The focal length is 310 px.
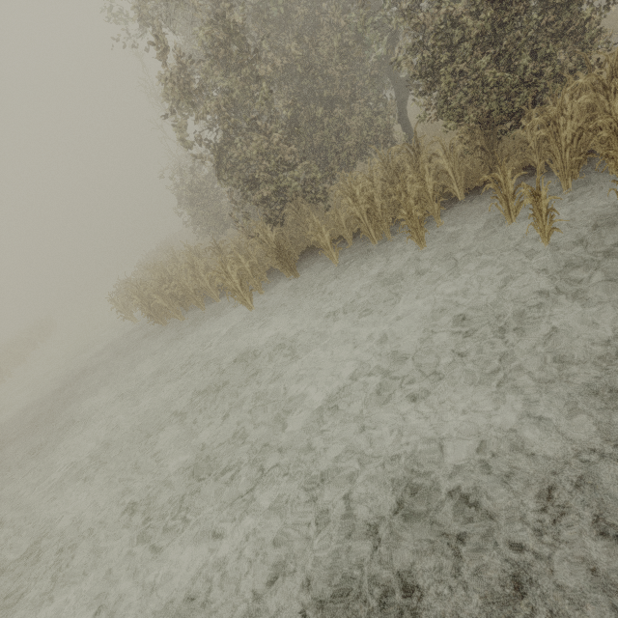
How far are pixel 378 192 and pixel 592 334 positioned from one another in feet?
21.0

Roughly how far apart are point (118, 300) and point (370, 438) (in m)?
16.2

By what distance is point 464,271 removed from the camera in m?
5.70

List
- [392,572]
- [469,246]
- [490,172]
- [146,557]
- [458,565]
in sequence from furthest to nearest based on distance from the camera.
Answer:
[490,172]
[469,246]
[146,557]
[392,572]
[458,565]

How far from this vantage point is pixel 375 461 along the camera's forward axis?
12.4 ft

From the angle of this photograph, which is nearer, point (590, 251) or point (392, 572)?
point (392, 572)

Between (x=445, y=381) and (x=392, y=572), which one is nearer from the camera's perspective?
(x=392, y=572)

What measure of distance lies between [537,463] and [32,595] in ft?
24.7

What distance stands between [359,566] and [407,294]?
4401mm

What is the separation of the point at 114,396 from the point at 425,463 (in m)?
9.79

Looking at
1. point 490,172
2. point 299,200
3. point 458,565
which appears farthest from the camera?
point 299,200

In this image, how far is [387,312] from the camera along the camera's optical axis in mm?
5957

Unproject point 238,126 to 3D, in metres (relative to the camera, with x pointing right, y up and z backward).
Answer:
(-2.28, 5.92, -10.05)

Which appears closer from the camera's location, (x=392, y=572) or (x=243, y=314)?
(x=392, y=572)

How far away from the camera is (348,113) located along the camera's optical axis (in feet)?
37.6

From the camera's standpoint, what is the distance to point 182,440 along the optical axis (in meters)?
6.13

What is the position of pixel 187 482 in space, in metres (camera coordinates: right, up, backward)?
(-2.02, -2.89, -5.15)

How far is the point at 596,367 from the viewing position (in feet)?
10.9

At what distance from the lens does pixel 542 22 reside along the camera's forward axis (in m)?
6.42

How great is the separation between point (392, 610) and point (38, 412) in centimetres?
1539

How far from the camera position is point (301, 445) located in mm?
4547

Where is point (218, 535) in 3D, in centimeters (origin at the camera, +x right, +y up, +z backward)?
(-119, -299, -409)
